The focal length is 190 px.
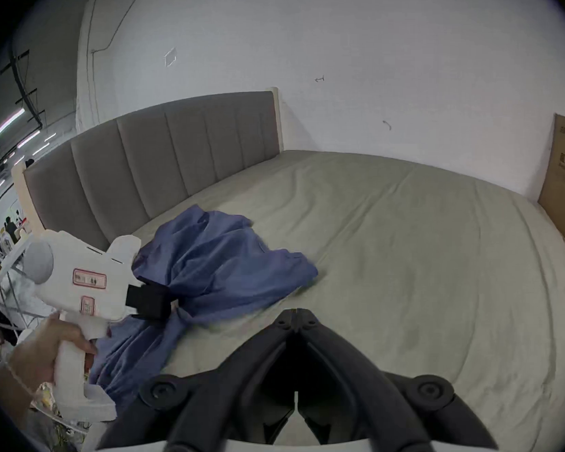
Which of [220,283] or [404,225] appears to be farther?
[404,225]

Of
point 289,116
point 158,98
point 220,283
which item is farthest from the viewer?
point 158,98

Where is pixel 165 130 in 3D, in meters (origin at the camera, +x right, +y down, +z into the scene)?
(-0.390, -0.314, 0.520)

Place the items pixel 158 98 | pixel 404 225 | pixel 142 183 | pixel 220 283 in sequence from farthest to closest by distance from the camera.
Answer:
1. pixel 158 98
2. pixel 142 183
3. pixel 404 225
4. pixel 220 283

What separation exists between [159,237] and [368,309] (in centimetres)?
46.4

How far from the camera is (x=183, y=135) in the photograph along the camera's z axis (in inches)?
22.90

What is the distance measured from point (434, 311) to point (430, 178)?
0.594 m

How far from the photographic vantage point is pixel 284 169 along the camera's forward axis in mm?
762

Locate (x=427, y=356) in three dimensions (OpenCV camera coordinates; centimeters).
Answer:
(17.1, 15.6, 15.2)

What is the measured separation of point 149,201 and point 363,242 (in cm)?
63.2

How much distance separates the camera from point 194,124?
60.1 centimetres

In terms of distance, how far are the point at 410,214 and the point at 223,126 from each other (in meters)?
0.735

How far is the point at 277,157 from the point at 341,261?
0.797 meters

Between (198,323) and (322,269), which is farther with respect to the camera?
(322,269)

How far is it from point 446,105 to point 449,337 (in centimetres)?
89.6

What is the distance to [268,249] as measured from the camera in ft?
1.174

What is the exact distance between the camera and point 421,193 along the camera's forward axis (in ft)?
1.578

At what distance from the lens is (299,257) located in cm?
31.6

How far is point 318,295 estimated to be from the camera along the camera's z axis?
0.860ft

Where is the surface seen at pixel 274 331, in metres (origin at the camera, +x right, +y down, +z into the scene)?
(-0.004, 0.051, 0.084)

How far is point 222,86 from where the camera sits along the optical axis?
3.567 feet

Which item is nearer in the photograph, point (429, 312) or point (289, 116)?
point (429, 312)

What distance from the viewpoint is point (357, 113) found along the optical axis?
0.783m
